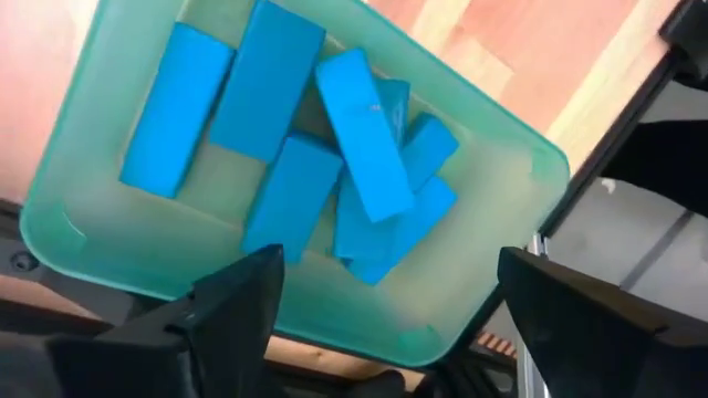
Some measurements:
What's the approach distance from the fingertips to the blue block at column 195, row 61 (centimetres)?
roughly 6.1 cm
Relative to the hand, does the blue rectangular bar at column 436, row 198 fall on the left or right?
right
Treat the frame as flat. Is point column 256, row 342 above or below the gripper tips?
below
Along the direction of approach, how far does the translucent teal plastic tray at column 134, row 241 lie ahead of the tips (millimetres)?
roughly 39 mm
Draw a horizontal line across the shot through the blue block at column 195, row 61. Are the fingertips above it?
no
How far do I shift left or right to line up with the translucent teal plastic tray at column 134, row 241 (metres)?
0.105 m left
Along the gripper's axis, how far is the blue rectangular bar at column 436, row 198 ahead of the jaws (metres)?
roughly 0.094 m
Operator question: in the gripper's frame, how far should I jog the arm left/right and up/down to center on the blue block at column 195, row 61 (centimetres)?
7.7 cm left, 6.0 cm up
